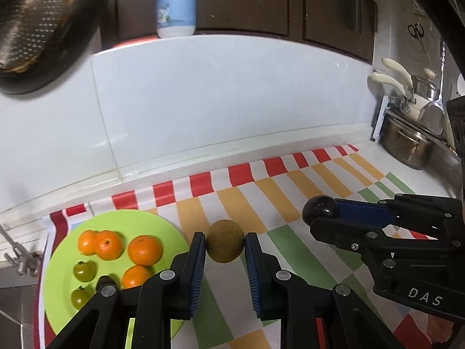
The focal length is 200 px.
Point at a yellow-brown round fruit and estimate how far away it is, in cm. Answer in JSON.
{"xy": [224, 235], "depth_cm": 12.2}
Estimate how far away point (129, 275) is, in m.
0.180
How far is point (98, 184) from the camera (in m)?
0.279
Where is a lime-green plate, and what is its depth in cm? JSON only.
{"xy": [131, 224], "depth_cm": 25.6}
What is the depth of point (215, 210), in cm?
29.8
